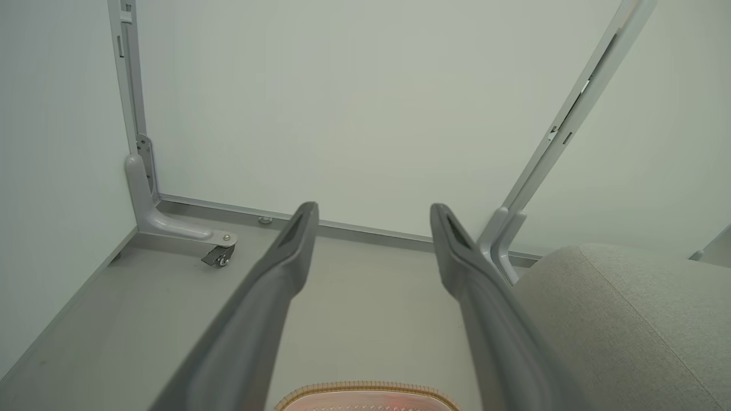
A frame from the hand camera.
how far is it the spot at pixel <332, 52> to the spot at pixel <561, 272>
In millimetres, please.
Estimated: 617 millimetres.

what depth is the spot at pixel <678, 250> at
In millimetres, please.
980 millimetres, roughly.

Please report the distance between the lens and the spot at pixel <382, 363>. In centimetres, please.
Looks like 56.0 centimetres.

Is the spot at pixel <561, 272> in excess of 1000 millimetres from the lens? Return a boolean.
False

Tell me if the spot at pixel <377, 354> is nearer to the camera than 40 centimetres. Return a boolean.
False

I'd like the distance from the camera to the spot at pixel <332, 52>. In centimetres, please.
The depth is 54.4 centimetres.

